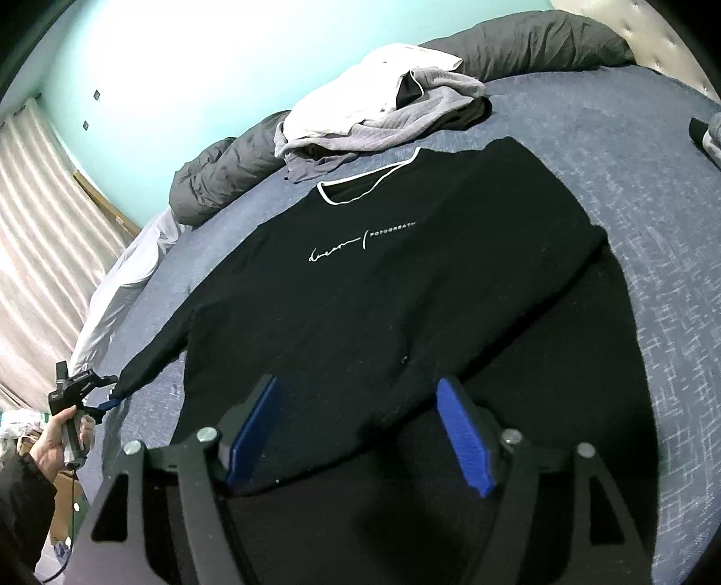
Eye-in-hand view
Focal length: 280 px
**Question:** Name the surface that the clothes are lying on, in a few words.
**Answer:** A bed with a blue-grey cover

**Question:** Does pixel [460, 132] or the black sweater at [383, 288] sit farther from the camera?
**Answer:** Pixel [460, 132].

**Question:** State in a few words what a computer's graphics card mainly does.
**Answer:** Renders images for display

**Question:** how far is pixel [460, 132] from pixel [421, 299] in real life
**Answer:** About 14.5 in.

**Question:** Looking at this photo, what's the depth of the dark grey duvet at [216, 180]?
**Answer:** About 31.3 in.

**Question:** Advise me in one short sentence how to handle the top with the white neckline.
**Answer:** Grip it gently by the shoulders and smooth out the creases before folding it.

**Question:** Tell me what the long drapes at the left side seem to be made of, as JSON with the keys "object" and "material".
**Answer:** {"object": "drapes", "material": "fabric"}

